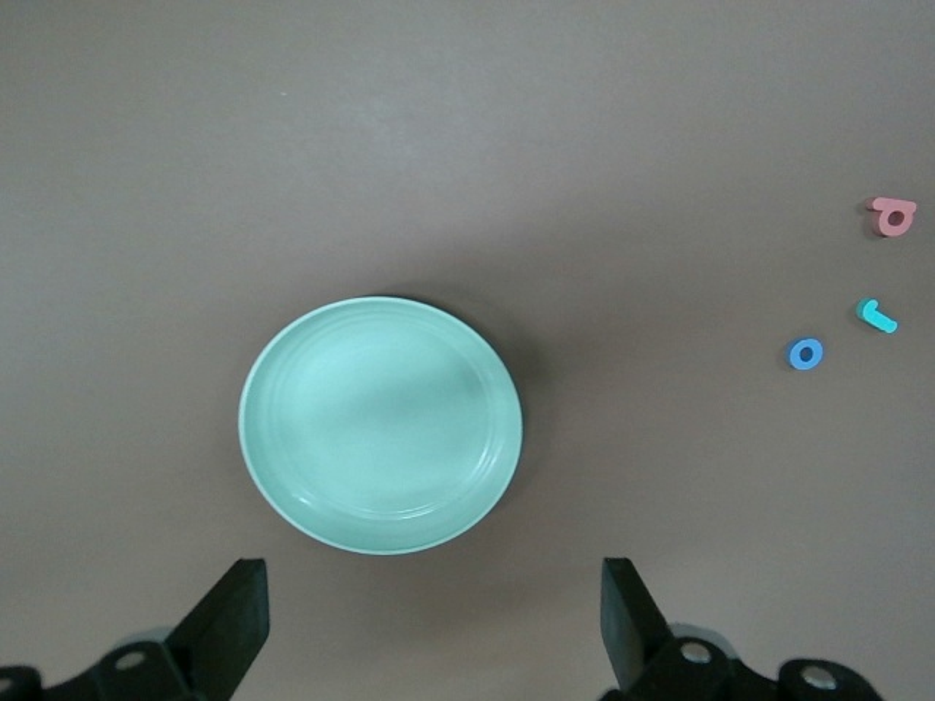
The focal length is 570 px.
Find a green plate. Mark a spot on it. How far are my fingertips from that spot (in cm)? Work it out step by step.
Where the fingertips would meet: at (436, 570), depth: about 16.4 cm
Green plate: at (382, 416), depth: about 42.0 cm
Ahead = object depth - fingertip depth = 42.0 - 16.4 = 25.6 cm
Right of the fingertips: about -5.6 cm
Down from the fingertips: about -1.8 cm
Straight-line distance = sqrt(ahead^2 + right^2 + down^2) = sqrt(25.6^2 + (-5.6)^2 + (-1.8)^2) = 26.3 cm
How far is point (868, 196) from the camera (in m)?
0.39
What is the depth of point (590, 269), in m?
0.40
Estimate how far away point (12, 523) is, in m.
0.43
